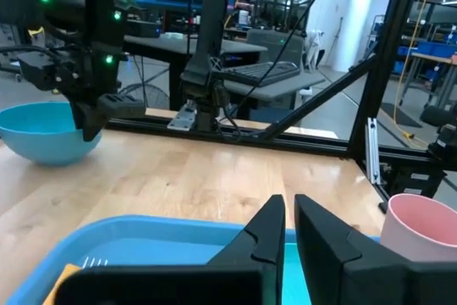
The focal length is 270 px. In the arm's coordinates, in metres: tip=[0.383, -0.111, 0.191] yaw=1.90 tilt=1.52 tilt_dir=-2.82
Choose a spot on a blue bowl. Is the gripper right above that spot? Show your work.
Blue bowl: pixel (41, 134)
Going straight down, the gripper lands: below the image
Error right in the image ≈ -0.314 m
Error up in the image ≈ 0.279 m
Image right, in the arm's axes = (cos(yaw), sin(yaw)) = (cos(1.90), sin(1.90)) = (-0.323, 0.946)
Image up, in the arm's axes = (-sin(yaw), cos(yaw)) = (-0.946, -0.323)
Move = error right × image right + error up × image up = -0.314 × (-0.323, 0.946) + 0.279 × (-0.946, -0.323) = (-0.163, -0.387) m
Target = tip + move = (0.383, -0.111) + (-0.163, -0.387) = (0.220, -0.498) m
Distance to move = √((-0.163)² + (-0.387)²) = 0.420 m
Lined up (within 0.02 m)? 0.420 ≥ 0.02, so no
